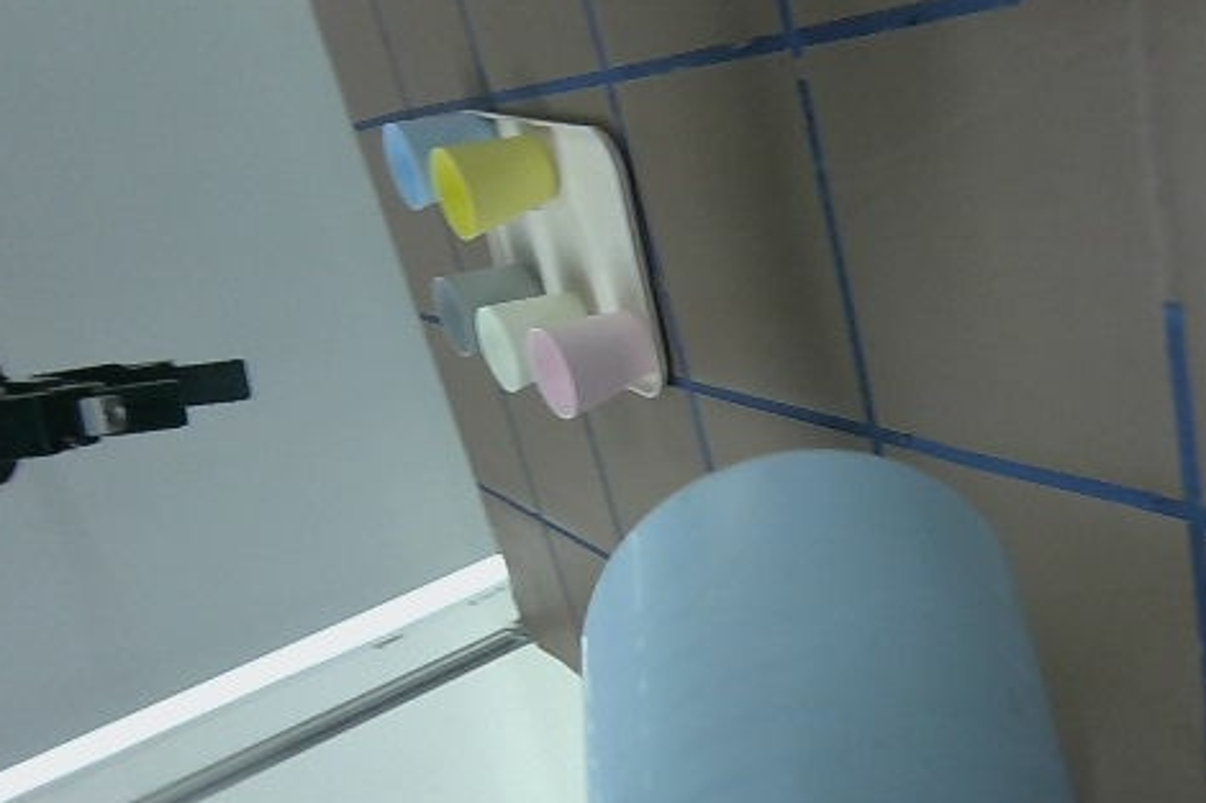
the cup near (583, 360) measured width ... 6.5 cm.
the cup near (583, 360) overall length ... 9.9 cm.
